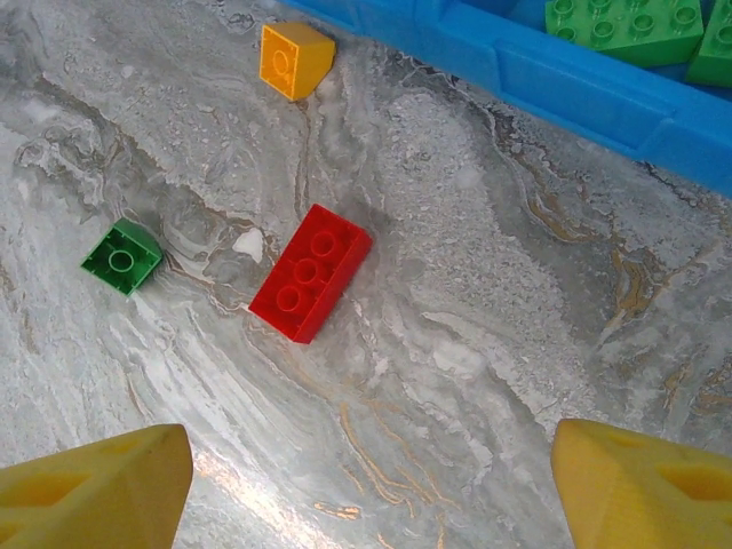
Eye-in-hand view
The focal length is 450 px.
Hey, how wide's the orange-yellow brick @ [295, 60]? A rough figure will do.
Approximately 4 centimetres
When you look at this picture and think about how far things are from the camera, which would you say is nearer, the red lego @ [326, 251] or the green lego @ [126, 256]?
The red lego
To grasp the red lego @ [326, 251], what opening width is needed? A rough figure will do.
Approximately 4 centimetres
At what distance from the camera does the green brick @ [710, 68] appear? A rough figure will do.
Approximately 19 centimetres
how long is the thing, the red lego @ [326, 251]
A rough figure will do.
Approximately 6 centimetres
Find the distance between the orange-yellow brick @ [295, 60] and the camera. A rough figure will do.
Approximately 25 centimetres
